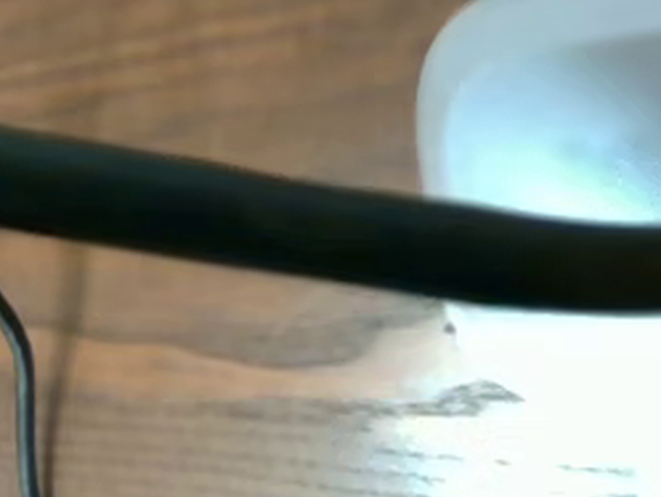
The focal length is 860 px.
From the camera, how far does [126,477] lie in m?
0.230

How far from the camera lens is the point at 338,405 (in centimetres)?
19.0

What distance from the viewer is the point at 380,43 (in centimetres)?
16.1

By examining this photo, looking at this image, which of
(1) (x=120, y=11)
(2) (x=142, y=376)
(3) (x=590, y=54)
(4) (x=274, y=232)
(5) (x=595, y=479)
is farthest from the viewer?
(2) (x=142, y=376)

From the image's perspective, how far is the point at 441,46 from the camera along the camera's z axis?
0.099 m

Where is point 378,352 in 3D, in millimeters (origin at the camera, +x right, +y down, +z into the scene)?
(10, 21, 181)

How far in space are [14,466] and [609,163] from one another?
0.216 m

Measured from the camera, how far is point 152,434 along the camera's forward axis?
22.1cm

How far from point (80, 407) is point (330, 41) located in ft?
0.407

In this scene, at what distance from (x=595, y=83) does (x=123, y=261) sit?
0.145 meters

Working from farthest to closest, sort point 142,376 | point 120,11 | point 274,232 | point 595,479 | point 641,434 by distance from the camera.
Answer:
point 142,376 → point 120,11 → point 595,479 → point 641,434 → point 274,232

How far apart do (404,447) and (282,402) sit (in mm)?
30

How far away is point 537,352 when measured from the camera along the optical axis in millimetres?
104

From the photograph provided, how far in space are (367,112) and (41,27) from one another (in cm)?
8.8

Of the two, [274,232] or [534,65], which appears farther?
[534,65]

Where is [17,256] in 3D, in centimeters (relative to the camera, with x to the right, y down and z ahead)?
(-8.3, 0.2, 22.7)

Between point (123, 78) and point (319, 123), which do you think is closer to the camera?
point (319, 123)

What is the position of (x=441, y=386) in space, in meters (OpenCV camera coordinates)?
(0.022, 0.027, 0.176)

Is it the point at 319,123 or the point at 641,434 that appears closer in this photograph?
the point at 641,434

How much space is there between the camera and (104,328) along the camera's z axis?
0.717 ft

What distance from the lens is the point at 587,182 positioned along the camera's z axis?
0.091m

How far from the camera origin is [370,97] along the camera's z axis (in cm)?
16.5

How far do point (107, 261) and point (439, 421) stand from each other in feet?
0.294
